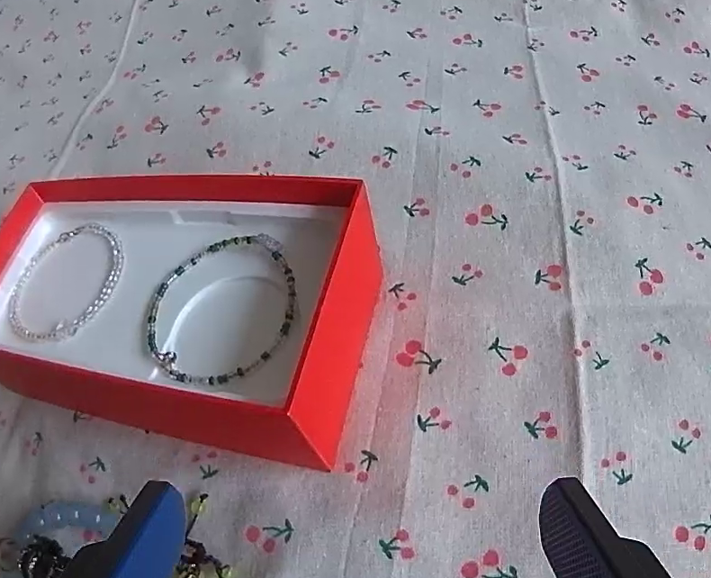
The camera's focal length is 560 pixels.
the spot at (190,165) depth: 29.2 centimeters
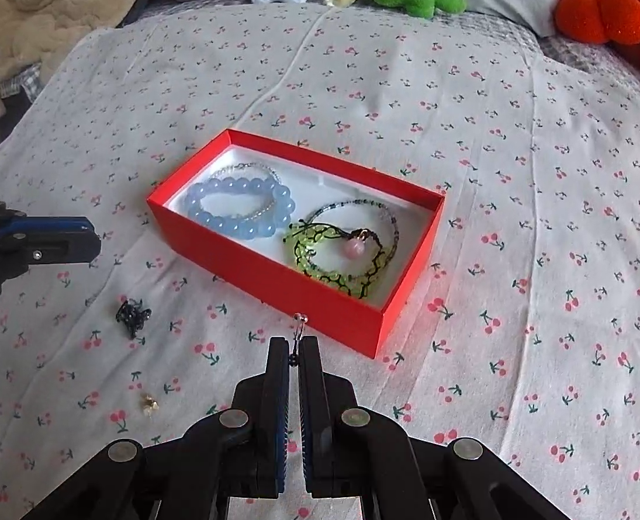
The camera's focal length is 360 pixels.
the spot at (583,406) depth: 17.3 centimeters
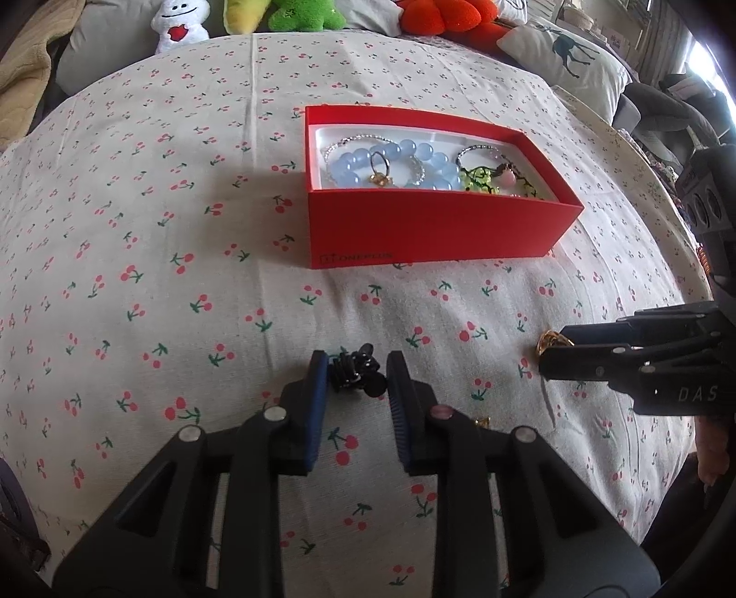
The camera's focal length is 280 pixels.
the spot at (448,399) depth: 12.9 centimeters
